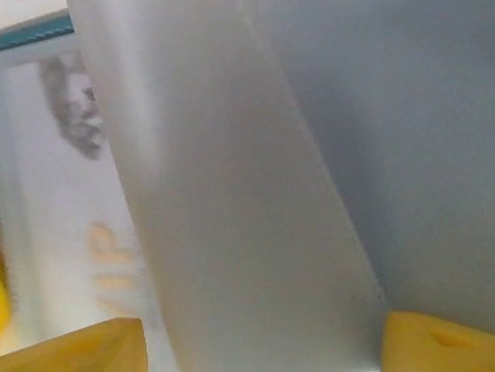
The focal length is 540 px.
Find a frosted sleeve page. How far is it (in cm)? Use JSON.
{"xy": [224, 224], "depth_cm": 9.8}
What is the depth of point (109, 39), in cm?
10.5
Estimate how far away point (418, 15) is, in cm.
8.7
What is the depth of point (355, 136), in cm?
9.2
